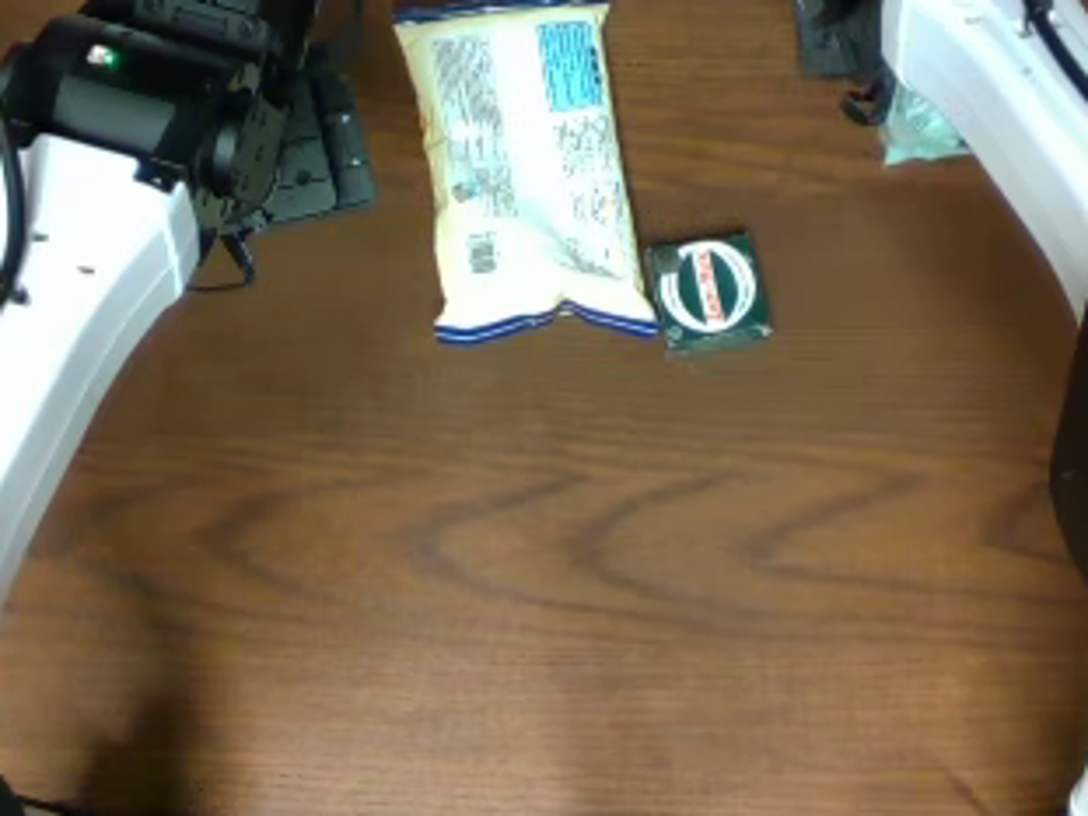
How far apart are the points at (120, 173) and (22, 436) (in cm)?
9.2
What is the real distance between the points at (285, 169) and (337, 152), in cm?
3.3
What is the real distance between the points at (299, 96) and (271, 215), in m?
0.054
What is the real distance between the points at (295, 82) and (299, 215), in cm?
5.9
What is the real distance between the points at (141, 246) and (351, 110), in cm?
25.3
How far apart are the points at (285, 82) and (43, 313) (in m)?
0.257
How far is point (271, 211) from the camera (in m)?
0.711
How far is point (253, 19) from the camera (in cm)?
58.4
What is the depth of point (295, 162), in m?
0.712
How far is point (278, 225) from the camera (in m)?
0.711
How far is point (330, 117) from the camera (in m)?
0.741
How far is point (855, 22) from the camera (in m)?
0.662
